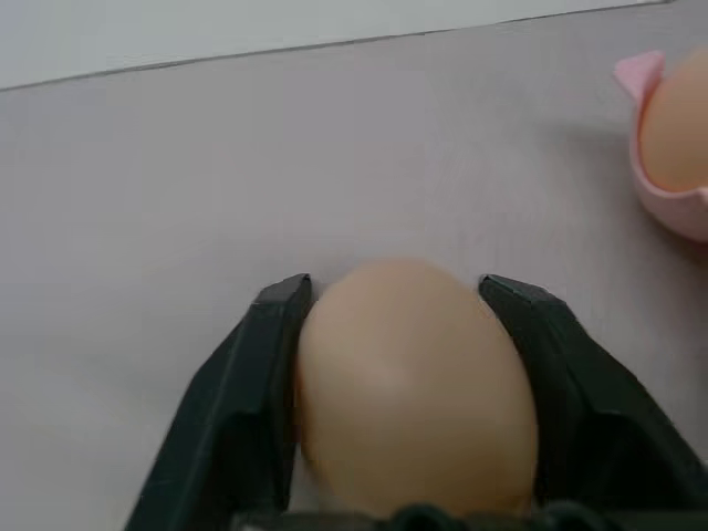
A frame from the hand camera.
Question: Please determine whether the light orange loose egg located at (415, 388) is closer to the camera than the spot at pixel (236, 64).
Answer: Yes.

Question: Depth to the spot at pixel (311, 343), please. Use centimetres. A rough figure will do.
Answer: 7 centimetres.

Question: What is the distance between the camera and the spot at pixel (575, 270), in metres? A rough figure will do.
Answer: 0.10 metres.

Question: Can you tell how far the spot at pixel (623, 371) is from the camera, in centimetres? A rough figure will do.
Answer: 7 centimetres.

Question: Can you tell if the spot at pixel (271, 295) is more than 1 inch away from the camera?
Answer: Yes.

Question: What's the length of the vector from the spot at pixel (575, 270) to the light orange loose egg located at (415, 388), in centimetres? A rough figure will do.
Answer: 6 centimetres.

